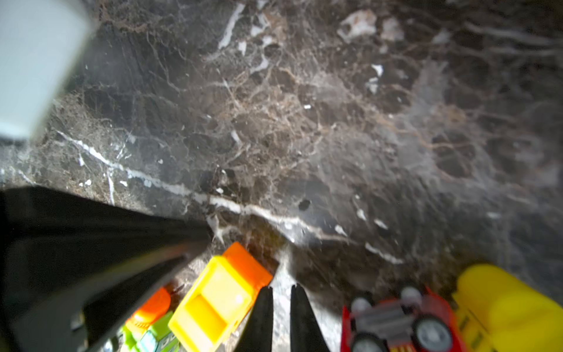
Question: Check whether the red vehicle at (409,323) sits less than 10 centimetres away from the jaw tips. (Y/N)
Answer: Y

